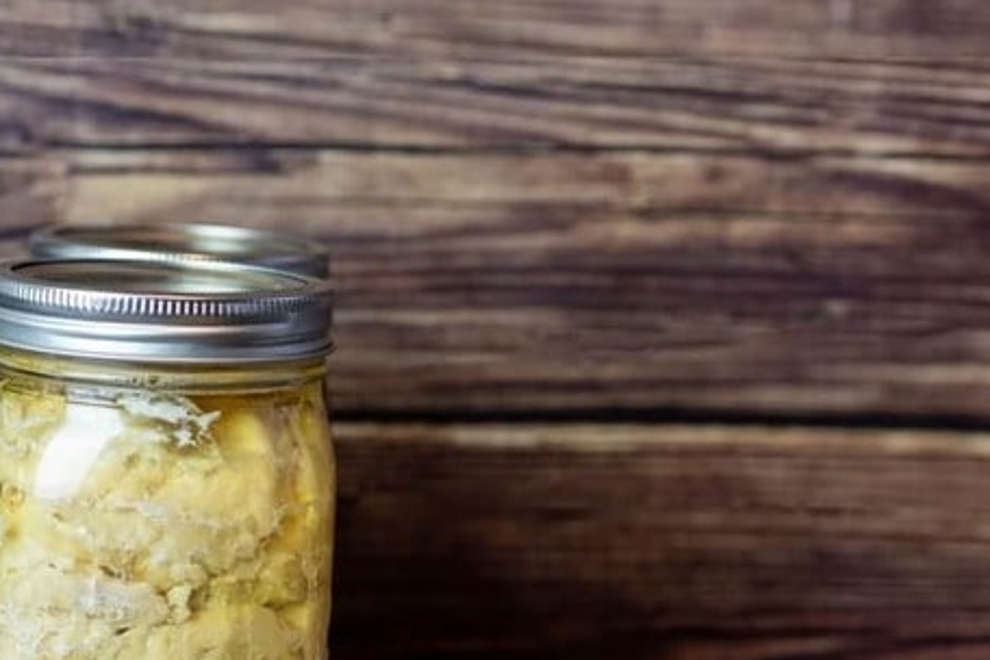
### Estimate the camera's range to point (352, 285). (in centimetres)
99.0

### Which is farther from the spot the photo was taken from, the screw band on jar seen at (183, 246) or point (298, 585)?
screw band on jar seen at (183, 246)

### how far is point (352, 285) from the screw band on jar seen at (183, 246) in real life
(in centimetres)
9.4

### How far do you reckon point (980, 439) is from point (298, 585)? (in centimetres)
34.4

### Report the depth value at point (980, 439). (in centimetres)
101.2

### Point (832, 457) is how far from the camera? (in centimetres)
101.1

